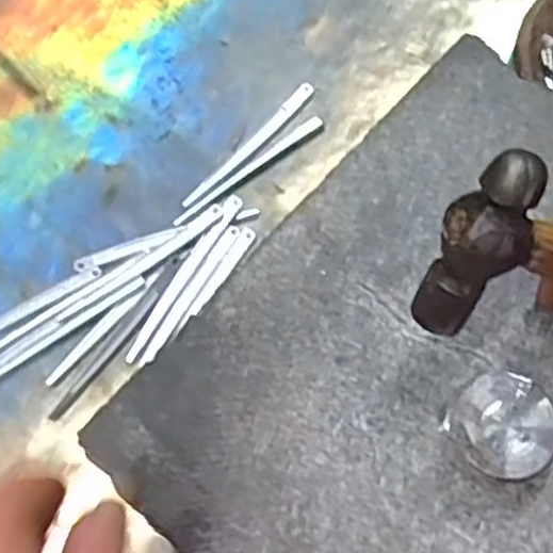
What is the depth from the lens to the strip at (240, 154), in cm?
38.2
